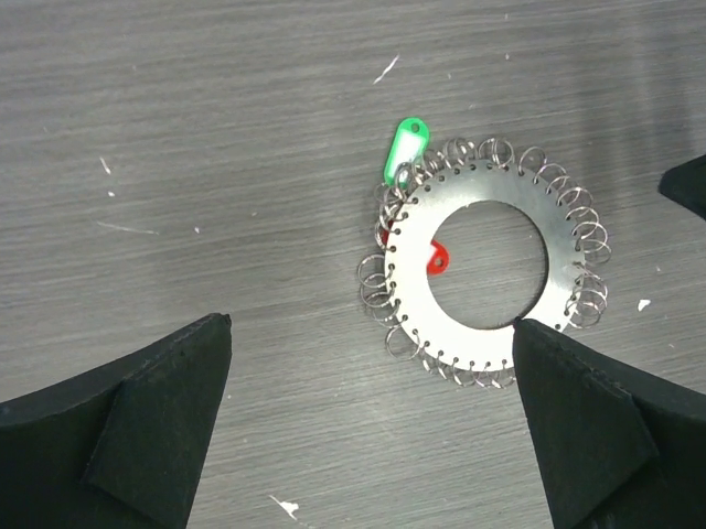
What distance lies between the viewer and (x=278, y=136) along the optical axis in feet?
1.008

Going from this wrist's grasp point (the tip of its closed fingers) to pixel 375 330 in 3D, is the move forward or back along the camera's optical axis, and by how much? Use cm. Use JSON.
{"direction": "forward", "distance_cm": 16.4}

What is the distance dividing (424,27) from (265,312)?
0.214 m

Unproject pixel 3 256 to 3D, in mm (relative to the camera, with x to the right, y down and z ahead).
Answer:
(-211, -5, 297)

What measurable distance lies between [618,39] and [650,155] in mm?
85

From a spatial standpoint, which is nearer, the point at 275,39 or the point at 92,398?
the point at 92,398

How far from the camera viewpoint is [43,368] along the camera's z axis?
0.984 ft

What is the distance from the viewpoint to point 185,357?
0.378ft

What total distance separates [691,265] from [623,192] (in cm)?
7.4

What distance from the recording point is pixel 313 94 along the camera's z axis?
30.8 cm

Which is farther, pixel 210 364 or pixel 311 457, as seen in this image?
pixel 311 457

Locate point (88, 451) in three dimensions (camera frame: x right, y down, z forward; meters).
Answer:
(-0.042, 0.030, 0.078)

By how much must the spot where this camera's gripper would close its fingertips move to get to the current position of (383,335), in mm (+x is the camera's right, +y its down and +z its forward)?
(15, 28, 165)

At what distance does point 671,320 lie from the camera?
32.7cm

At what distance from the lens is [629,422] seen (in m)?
0.077

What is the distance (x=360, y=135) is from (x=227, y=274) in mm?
124

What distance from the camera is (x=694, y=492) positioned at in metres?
0.061

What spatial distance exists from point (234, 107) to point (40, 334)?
0.604ft

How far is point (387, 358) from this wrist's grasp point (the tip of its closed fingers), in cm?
17.2

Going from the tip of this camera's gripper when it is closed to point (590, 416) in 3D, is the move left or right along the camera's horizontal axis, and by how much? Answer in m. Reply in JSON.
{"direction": "right", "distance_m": 0.042}

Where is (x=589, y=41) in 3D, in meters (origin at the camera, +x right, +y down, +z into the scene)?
(0.164, -0.155, 0.320)

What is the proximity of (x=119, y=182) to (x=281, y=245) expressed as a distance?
0.106 metres

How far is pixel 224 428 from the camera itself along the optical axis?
0.308 meters

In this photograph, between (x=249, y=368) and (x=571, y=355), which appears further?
(x=249, y=368)

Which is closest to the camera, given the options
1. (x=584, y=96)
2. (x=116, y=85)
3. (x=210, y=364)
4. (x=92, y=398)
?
(x=92, y=398)

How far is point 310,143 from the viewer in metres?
0.309

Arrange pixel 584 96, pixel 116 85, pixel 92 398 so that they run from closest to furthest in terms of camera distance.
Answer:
pixel 92 398, pixel 116 85, pixel 584 96
